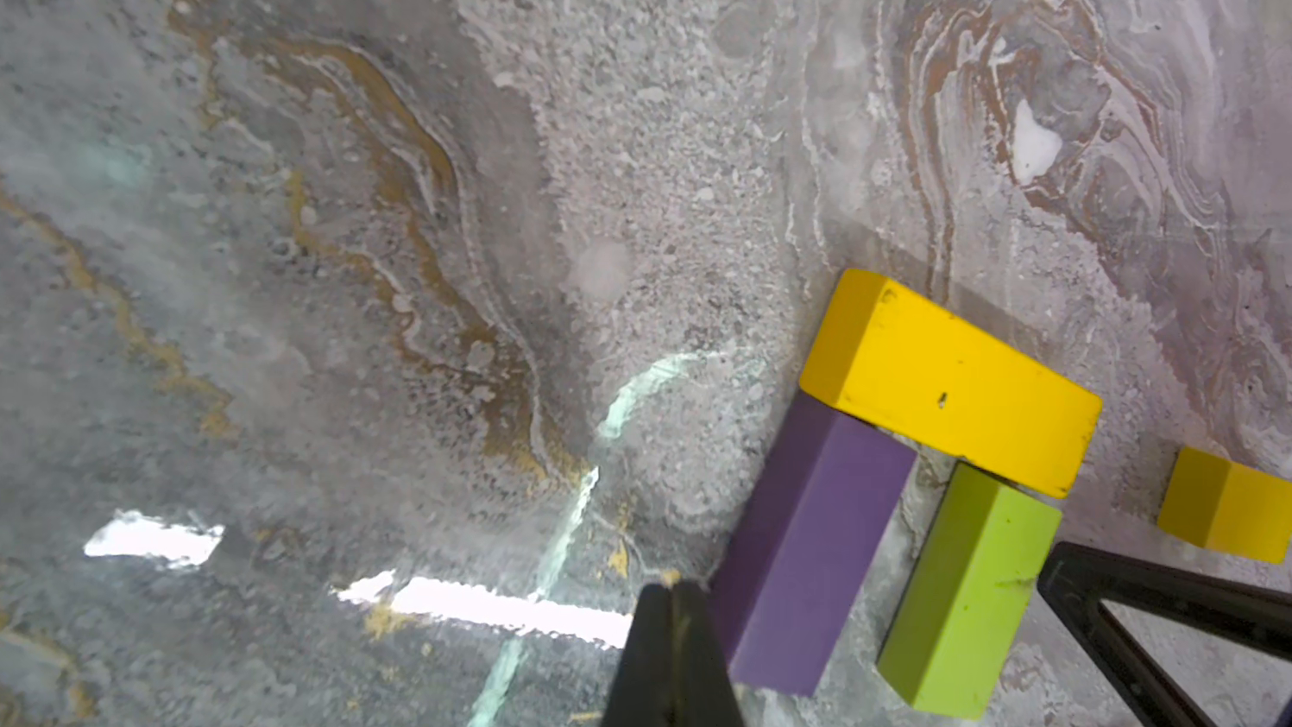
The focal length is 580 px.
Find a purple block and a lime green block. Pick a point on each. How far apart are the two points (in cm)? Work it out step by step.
Purple block: pixel (835, 470), depth ~ 13.0 cm
Lime green block: pixel (980, 563), depth ~ 15.3 cm
Offset across the image ~ 5.4 cm
Depth offset = 15.3 - 13.0 = 2.3 cm
Distance = sqrt(offset across the image**2 + depth offset**2) = sqrt(5.4**2 + 2.3**2) = 5.9 cm
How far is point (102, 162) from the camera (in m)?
0.087
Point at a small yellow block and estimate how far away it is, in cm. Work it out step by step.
Position in the image: (1226, 509)
Opposite edges: (1217, 550), (1245, 466)
Span in pixels = sqrt((1245 - 1217)**2 + (550 - 466)**2) = 89 px
Real span ~ 2.9 cm
Distance = focal length * real span / span in pixels = 580 * 2.9 / 89 = 18.9 cm
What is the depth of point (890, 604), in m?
0.164
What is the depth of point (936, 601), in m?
0.155
